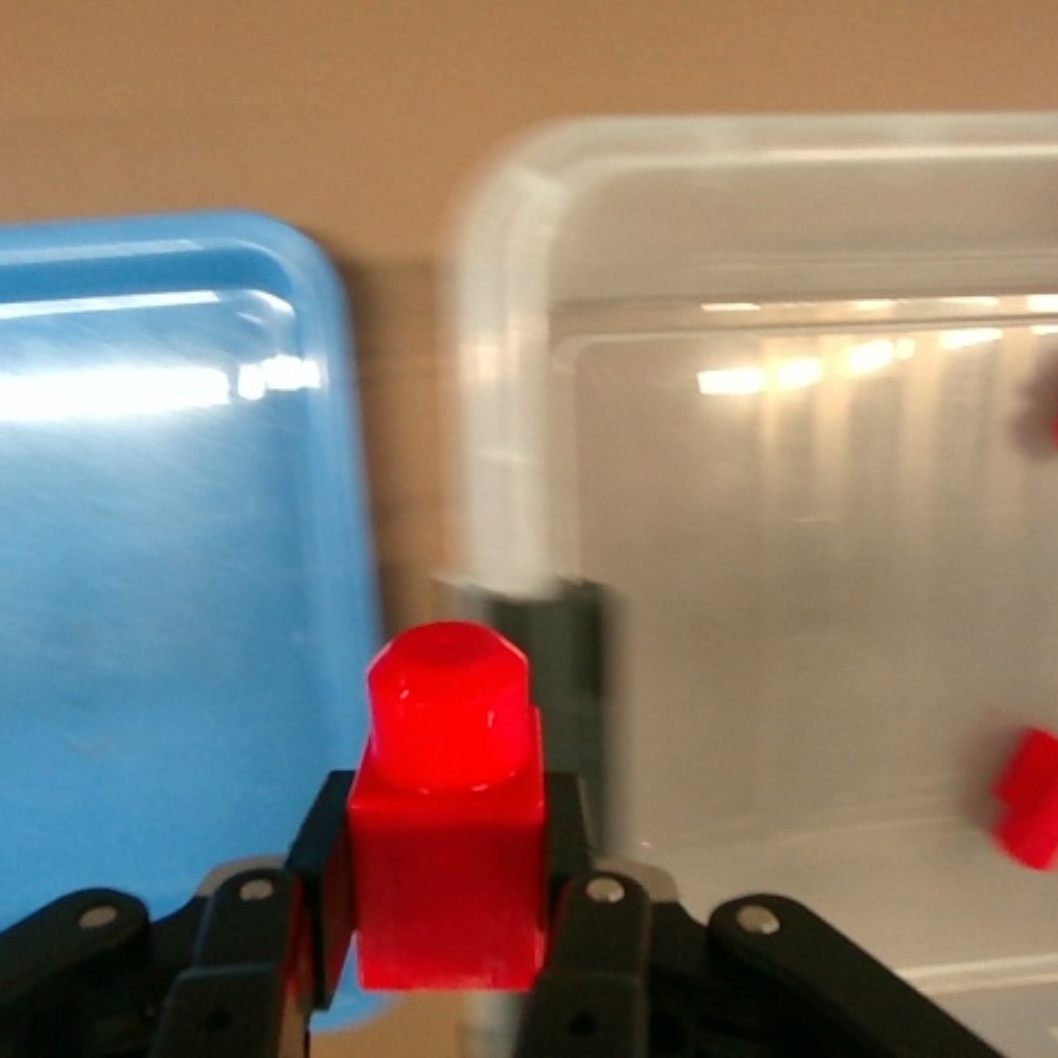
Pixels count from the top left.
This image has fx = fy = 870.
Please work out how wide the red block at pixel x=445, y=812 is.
about 3.2 centimeters
